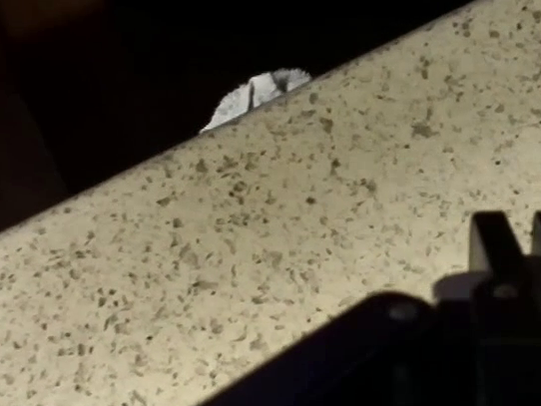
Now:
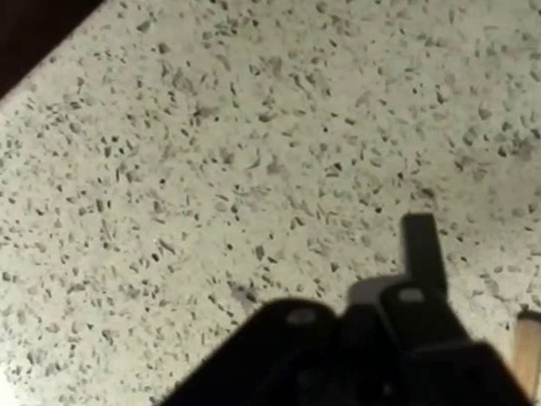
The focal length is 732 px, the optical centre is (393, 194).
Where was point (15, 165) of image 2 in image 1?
[3, 297]
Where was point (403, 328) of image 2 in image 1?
on the gripper
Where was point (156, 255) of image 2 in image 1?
[126, 405]
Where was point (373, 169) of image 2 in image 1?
hidden
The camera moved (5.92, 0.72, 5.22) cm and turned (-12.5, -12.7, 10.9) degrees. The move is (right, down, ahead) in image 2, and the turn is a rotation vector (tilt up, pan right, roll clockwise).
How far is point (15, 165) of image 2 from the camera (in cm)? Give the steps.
In image 1: (3, 297)
Lens distortion: small
With the camera's turn undone = (3, 297) rotated by (12.5, 12.7, -10.9) degrees = (205, 185)
Disparity in x = 205 - 15 = 190 px
Pixels from centre = 205 - 393 = -188 px
Depth = (focal length * move right - pixels from centre * move ahead) / disparity = (732 * 5.92 - (-188) * 5.22) / 190 = (4333.44 - (-981.36)) / 190 = 5314.8 / 190 = 28.0 cm
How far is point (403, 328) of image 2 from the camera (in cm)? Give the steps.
In image 1: it moves with the camera, so can't triangulate
Depth: about 11.6 cm
